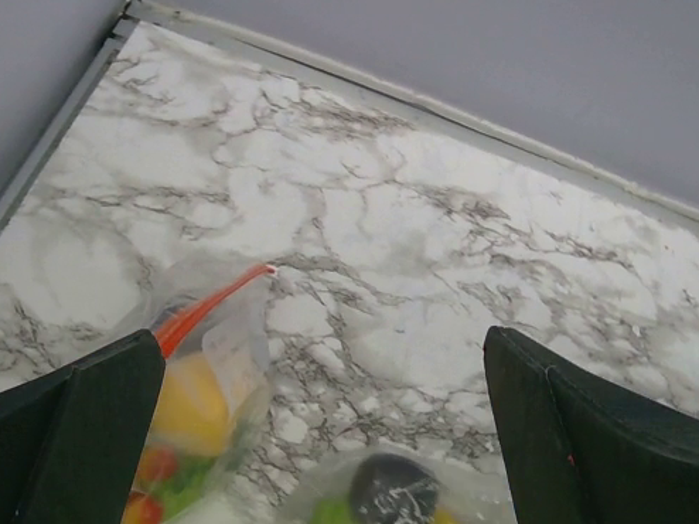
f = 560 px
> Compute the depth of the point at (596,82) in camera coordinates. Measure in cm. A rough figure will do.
It's 54 centimetres away.
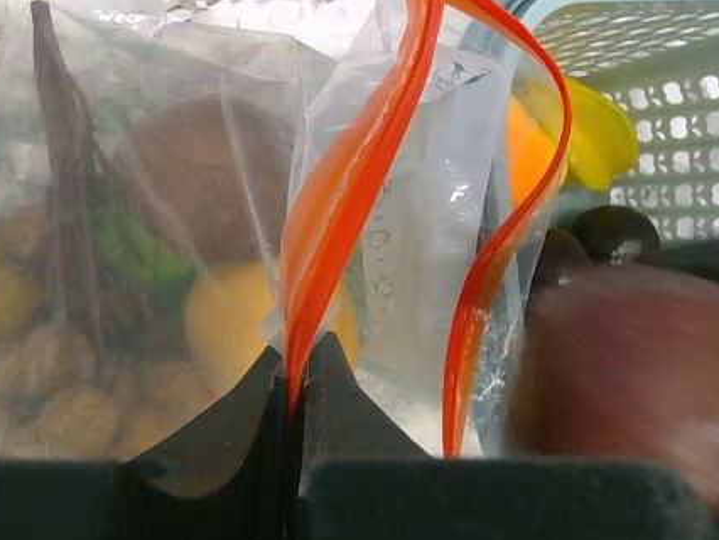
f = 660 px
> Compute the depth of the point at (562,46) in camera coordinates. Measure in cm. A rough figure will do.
It's 33 centimetres away.
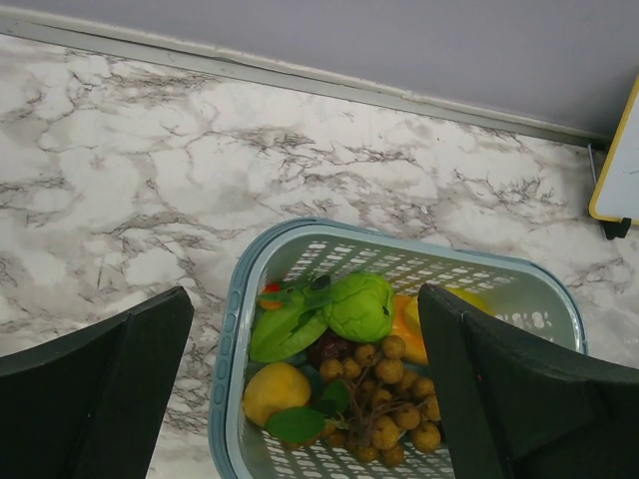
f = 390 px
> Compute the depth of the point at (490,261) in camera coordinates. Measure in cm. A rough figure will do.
It's 33 centimetres away.
